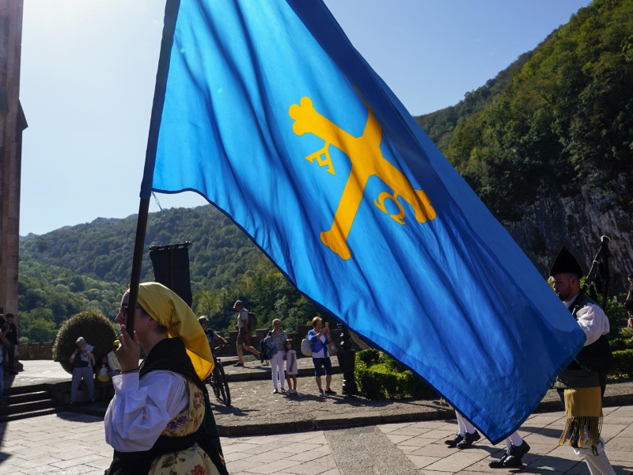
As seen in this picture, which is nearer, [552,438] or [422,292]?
[422,292]

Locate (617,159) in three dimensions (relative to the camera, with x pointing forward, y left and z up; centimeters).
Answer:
(5634, -2991, 774)

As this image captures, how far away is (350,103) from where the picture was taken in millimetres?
3225

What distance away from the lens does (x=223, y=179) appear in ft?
11.0

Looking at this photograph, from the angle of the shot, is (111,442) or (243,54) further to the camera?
(243,54)

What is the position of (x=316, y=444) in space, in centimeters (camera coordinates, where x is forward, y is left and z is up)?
(778, 1, -284)

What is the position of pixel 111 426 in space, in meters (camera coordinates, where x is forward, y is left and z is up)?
(2.32, 0.84, -0.77)

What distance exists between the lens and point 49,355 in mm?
30281

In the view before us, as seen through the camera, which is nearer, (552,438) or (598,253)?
(598,253)

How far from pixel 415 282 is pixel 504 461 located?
3.62 m

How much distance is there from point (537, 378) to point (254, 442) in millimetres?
6514

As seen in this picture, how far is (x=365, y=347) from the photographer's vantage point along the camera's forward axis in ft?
66.9

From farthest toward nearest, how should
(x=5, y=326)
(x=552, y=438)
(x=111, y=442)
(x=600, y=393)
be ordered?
(x=5, y=326) → (x=552, y=438) → (x=600, y=393) → (x=111, y=442)

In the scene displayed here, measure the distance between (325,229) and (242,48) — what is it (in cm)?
120

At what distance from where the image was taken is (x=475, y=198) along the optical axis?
3084 millimetres

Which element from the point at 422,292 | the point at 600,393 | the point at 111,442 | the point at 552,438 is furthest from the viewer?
the point at 552,438

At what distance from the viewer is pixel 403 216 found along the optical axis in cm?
309

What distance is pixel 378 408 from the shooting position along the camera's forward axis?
9.71 m

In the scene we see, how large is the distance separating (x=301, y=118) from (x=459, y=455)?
474 centimetres

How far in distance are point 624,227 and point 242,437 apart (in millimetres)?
58144

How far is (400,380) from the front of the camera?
36.1 ft

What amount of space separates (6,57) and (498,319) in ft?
80.6

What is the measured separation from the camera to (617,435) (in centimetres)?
661
